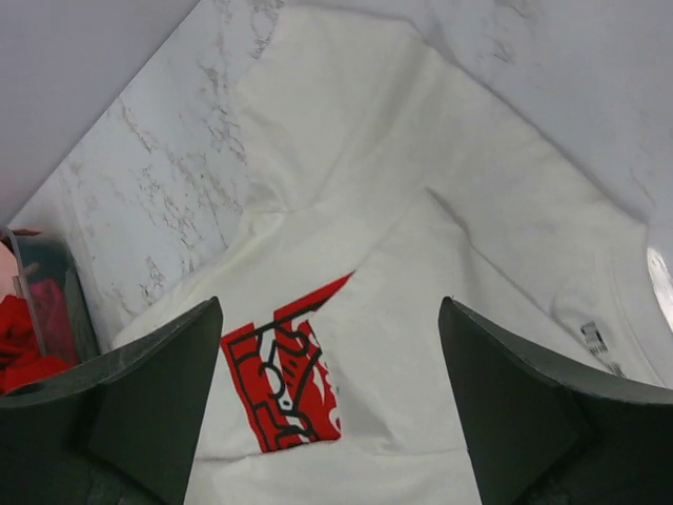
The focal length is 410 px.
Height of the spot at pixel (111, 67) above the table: 3.2 centimetres
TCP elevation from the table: 21.1 centimetres
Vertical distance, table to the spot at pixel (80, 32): 8.3 centimetres
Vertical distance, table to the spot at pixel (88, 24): 8.2 centimetres
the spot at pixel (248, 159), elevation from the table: 0.0 centimetres
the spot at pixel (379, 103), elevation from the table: 0.0 centimetres
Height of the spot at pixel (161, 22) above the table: 1.9 centimetres
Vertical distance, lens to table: 33.2 centimetres
